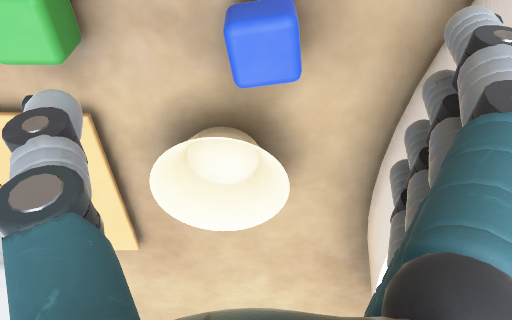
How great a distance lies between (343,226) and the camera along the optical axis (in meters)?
0.462

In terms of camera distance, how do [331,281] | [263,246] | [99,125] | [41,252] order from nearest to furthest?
1. [41,252]
2. [99,125]
3. [263,246]
4. [331,281]

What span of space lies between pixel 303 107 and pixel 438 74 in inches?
8.08

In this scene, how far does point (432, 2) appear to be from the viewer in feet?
0.878

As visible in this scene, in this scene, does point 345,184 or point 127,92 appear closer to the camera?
point 127,92

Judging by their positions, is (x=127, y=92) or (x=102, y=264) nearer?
(x=102, y=264)

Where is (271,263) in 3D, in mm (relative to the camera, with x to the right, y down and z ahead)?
(23, 152, 525)

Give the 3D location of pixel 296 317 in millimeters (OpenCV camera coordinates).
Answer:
(5, 18, 42)

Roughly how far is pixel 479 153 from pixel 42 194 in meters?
0.101

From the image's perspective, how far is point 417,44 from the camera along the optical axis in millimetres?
291

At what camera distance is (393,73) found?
30.9 cm

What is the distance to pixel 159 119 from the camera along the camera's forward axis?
0.343 m

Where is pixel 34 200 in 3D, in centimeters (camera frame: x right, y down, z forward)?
(-5.7, 1.0, 9.3)

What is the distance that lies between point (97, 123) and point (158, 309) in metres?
0.415

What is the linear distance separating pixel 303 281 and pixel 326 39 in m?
0.399

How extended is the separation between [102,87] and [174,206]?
133 millimetres

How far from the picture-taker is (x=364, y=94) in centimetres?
32.4

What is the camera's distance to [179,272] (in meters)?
0.543

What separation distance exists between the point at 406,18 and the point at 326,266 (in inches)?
14.56

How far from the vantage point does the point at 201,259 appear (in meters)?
0.517

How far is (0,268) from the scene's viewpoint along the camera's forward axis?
212.8cm

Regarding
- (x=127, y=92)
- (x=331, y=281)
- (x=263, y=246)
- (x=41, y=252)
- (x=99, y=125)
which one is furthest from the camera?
(x=331, y=281)
